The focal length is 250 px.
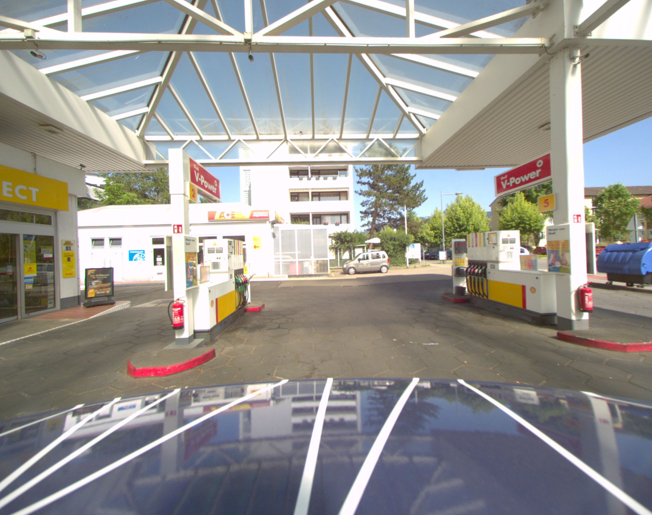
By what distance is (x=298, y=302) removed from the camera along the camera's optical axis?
29.8 ft

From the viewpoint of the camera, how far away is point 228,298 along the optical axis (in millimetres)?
5768

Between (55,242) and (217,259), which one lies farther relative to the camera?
(55,242)

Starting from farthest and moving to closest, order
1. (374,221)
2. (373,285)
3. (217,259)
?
(374,221)
(373,285)
(217,259)

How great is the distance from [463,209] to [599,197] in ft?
131

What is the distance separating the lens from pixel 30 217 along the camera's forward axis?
21.9ft

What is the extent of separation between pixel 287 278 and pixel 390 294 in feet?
25.8

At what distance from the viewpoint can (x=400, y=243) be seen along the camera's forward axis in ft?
68.8

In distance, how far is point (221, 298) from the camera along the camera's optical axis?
5.33 meters

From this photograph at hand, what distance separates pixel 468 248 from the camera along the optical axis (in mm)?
6978

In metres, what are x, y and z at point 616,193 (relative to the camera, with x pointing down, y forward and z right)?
(-11.96, 45.84, 53.99)

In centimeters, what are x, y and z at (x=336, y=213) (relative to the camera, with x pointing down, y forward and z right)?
(-512, 2945, 132)

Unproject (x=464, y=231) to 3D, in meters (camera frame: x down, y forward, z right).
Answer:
(-3.04, 29.95, 16.57)

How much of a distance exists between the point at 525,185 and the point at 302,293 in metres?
8.33

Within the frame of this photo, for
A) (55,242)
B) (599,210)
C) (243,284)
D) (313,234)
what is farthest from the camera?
(599,210)

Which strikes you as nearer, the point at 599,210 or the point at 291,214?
the point at 291,214

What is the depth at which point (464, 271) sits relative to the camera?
7815 mm

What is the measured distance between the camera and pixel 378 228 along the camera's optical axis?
34.6 meters

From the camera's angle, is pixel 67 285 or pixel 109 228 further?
pixel 109 228

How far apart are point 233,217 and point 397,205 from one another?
18313mm

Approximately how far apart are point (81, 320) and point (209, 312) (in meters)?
5.26

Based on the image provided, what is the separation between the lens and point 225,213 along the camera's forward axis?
51.9 ft

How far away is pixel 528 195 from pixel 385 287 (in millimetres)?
7629
